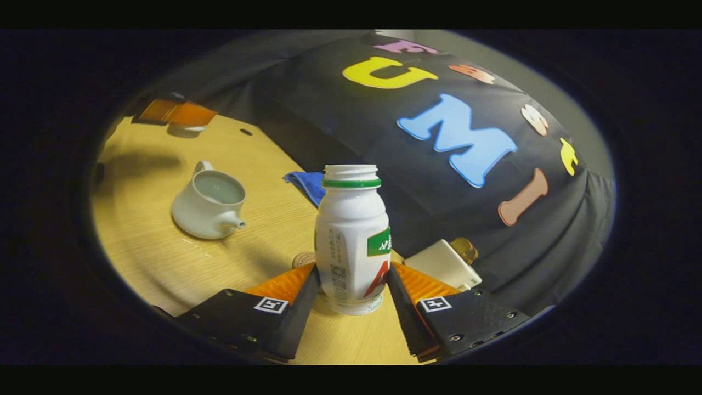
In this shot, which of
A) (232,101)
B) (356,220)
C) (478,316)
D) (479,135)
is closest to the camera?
(478,316)

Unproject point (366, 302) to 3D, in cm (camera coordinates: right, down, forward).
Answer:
(1.6, 8.1, 13.0)

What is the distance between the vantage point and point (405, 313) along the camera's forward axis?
83mm

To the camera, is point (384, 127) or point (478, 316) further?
point (384, 127)

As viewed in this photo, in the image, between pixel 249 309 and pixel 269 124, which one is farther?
pixel 269 124

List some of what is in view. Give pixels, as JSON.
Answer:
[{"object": "wooden table", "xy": [165, 258]}]

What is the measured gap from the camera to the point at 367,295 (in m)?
0.126

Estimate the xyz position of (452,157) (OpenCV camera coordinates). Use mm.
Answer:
(311, -190, 440)

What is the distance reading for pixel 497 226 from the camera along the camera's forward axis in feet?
1.362

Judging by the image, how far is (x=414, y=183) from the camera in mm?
498

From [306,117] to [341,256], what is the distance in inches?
26.65

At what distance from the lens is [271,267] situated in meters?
0.183

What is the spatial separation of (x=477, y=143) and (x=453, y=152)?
9.8 cm

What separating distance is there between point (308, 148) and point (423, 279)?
630 mm

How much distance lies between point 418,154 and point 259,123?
70.6 centimetres

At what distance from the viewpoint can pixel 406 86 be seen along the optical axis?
430 mm

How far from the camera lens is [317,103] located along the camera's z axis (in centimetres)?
56.3

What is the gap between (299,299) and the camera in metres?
0.089
